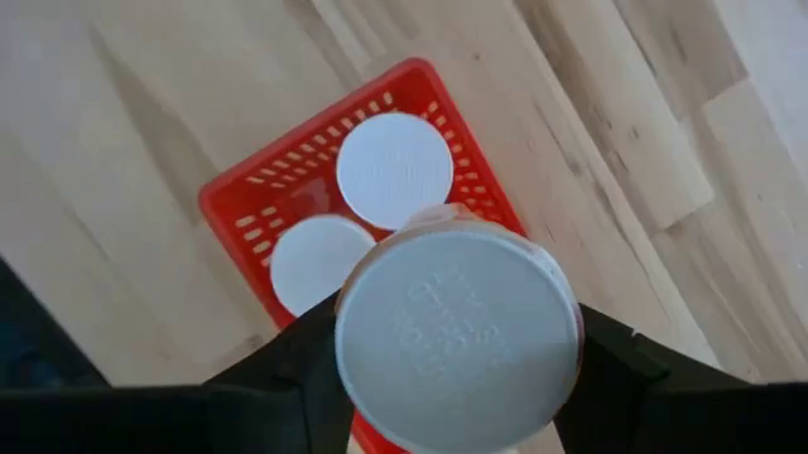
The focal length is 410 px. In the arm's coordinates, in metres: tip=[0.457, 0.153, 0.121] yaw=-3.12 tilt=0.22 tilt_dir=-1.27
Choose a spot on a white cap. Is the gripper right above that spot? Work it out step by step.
White cap: pixel (455, 341)
Where the gripper would land: (450, 298)
Gap right in the image ≈ 0.000 m
Gap up in the image ≈ 0.003 m
Image right, in the arm's axes = (cos(yaw), sin(yaw)) = (cos(-3.12), sin(-3.12)) = (-1.000, -0.022)
Image up, in the arm's axes = (-sin(yaw), cos(yaw)) = (0.022, -1.000)
Move = gap right · image right + gap up · image up = 0.000 · (-1.000, -0.022) + 0.003 · (0.022, -1.000) = (0.000, -0.003) m
Target = tip + move = (0.457, 0.153) + (0.000, -0.003) = (0.457, 0.150) m
Length of the move = √(0.000² + (-0.003)²) = 0.003 m
Lined up (within 0.02 m)? 0.003 < 0.02, so yes
